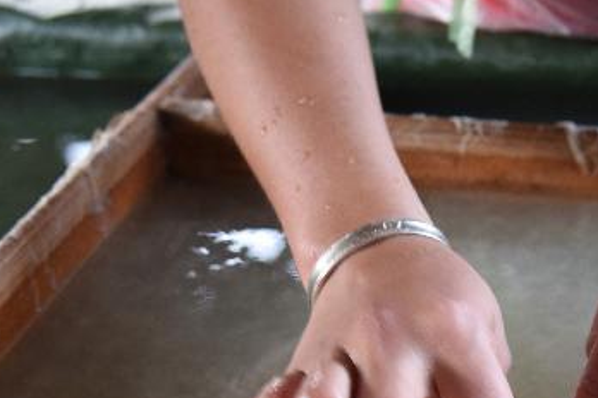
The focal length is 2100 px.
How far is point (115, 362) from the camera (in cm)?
102.6
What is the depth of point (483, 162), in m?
1.152
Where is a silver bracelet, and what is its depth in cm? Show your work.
Pixel: (363, 242)
Edges: (311, 270), (433, 223)
Size in pixels = sqrt((433 - 311)**2 + (270 - 223)**2) = 131 px
Physical size ~ 5.8 cm
Distance = focal length * physical size / size in pixels = 2100 * 5.8 / 131 = 93.0 cm
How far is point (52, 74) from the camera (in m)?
1.342
